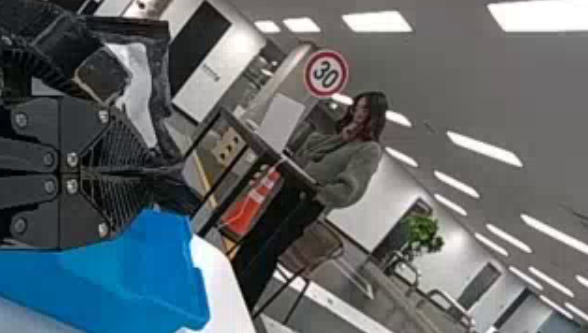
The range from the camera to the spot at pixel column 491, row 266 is 26.5 ft.
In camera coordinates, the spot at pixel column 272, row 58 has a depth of 23.7 ft.
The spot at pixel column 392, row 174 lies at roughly 24.2 ft from the camera.
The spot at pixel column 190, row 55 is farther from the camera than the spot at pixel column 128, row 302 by 20.8 ft.
